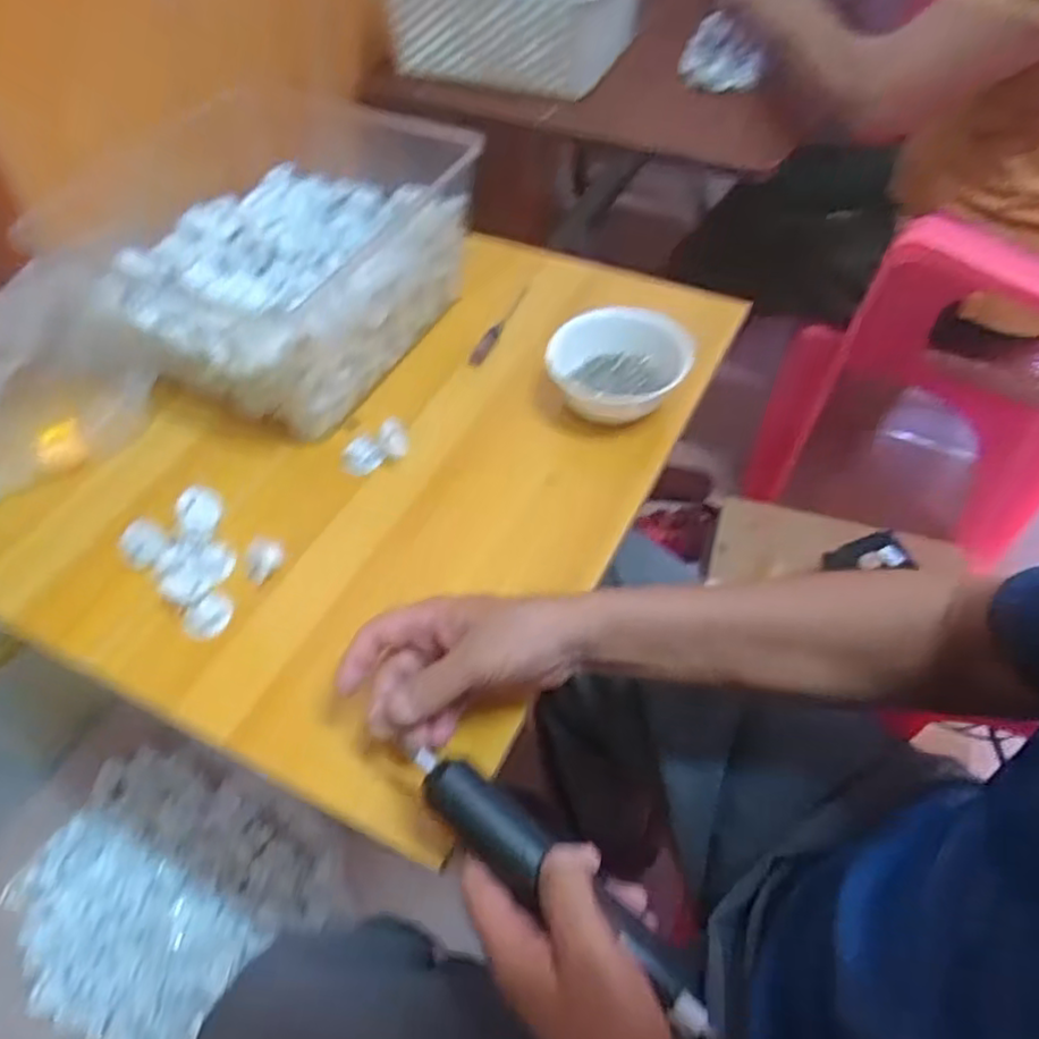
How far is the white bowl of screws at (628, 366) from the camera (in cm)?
64.7
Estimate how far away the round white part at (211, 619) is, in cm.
55.3
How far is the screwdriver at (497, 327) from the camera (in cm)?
71.6
